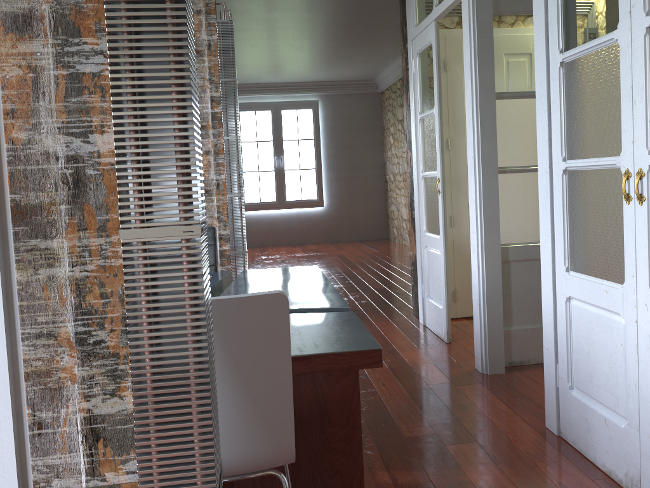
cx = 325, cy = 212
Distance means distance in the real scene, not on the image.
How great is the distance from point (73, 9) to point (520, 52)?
9.70ft

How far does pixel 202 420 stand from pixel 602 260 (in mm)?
1747

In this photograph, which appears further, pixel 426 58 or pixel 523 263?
pixel 426 58

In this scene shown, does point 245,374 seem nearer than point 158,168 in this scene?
No

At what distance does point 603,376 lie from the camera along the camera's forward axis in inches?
83.2

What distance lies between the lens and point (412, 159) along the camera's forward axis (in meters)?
4.50

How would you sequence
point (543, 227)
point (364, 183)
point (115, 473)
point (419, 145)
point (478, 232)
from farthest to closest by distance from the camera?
point (364, 183) → point (419, 145) → point (478, 232) → point (543, 227) → point (115, 473)

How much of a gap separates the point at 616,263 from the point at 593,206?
0.24m

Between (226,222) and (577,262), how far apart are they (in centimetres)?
240

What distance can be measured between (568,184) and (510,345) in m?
1.39

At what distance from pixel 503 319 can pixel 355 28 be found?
4.68m

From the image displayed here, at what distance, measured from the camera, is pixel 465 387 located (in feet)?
9.98

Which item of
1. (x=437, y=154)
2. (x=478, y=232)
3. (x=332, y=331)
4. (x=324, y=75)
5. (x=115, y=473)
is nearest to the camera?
(x=115, y=473)

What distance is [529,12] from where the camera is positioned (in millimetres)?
3256

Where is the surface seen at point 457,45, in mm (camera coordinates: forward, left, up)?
(4386, -1033, 1303)

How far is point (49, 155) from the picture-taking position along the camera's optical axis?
804 millimetres

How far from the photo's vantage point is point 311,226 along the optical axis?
10.6 metres

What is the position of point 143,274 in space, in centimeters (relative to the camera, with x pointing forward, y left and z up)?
(81, 26, -9)

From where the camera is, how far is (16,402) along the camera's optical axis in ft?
2.75

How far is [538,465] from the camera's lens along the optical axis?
2.20 m

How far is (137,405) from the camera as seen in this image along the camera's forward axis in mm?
815

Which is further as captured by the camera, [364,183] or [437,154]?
[364,183]

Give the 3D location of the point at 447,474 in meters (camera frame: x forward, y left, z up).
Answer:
(2.17, -0.47, -1.01)
